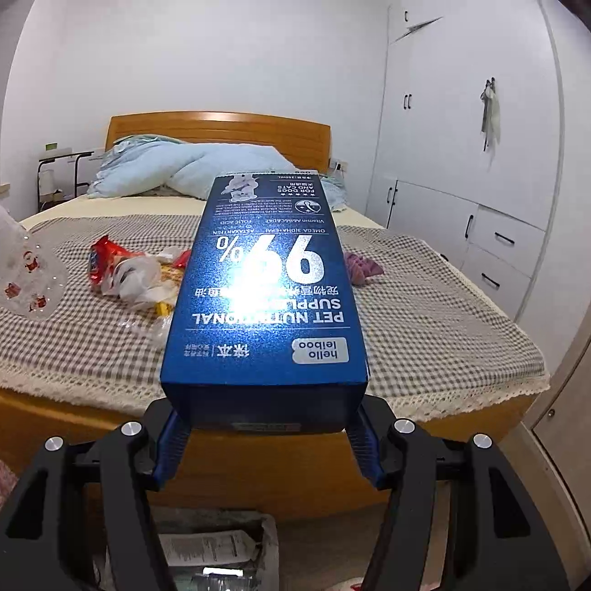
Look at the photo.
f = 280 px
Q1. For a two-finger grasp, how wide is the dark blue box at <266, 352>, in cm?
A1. 5.9 cm.

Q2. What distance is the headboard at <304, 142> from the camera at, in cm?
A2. 192.3 cm.

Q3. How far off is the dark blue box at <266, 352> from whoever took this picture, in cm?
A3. 7.9 cm.

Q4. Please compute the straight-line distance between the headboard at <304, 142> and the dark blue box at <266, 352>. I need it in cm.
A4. 224.5 cm.

